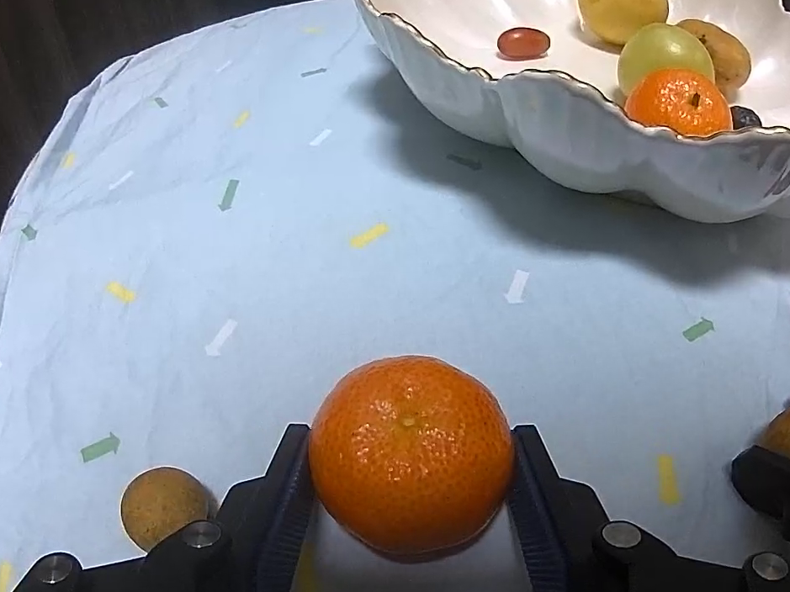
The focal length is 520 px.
(1) From this photo, how wide is the large orange mandarin at (409, 441)? Reply in plain English.
Solution: To grasp the large orange mandarin at (409, 441), the gripper must open about 4.3 cm.
(2) Any idea how far the white scalloped bowl at (437, 5) is from the large orange mandarin at (409, 441)? Reply in plain English.
Solution: The 3D distance between the white scalloped bowl at (437, 5) and the large orange mandarin at (409, 441) comes to 24.1 cm.
(3) Distance of the large orange mandarin at (409, 441) from the lens? Reply in plain English.
Solution: The large orange mandarin at (409, 441) has a depth from the camera of 9.7 cm.
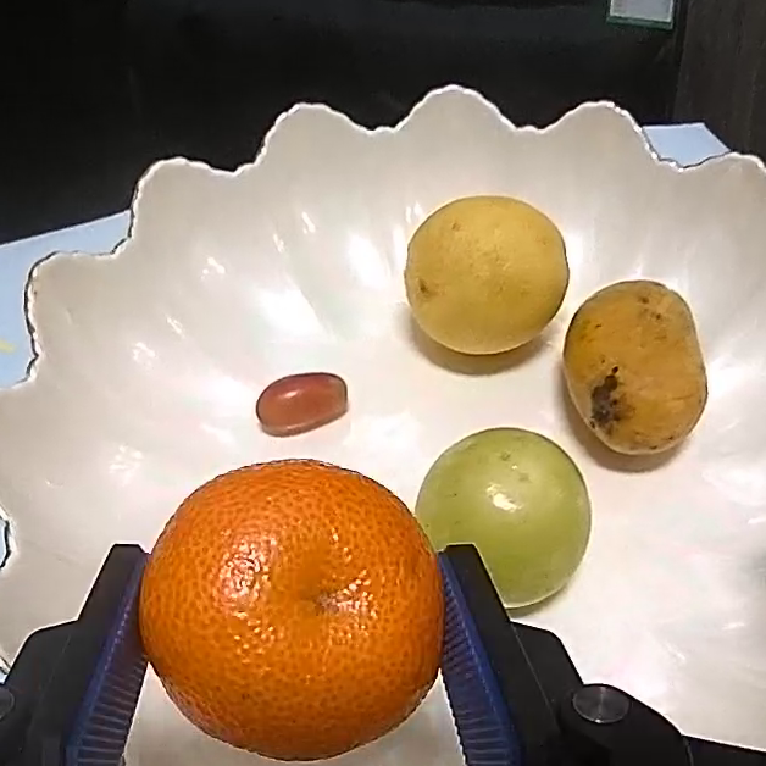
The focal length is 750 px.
(4) From this photo, how wide is the mandarin at (289, 601)? Reply in plain English.
Solution: To grasp the mandarin at (289, 601), the gripper must open about 4.3 cm.
(5) Any idea how far the mandarin at (289, 601) is from the white scalloped bowl at (758, 586)? Reply in plain English.
Solution: The 3D distance between the mandarin at (289, 601) and the white scalloped bowl at (758, 586) comes to 16.4 cm.
(6) Distance of the white scalloped bowl from the lens? Reply in plain English.
Solution: The white scalloped bowl has a depth from the camera of 18.2 cm.
